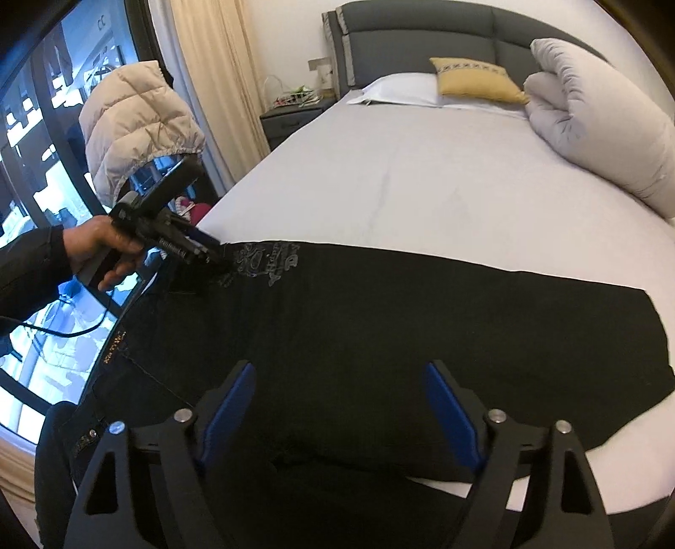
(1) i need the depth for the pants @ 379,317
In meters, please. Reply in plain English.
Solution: Approximately 0.230 metres.
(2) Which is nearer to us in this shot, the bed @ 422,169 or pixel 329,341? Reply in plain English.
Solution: It's pixel 329,341.
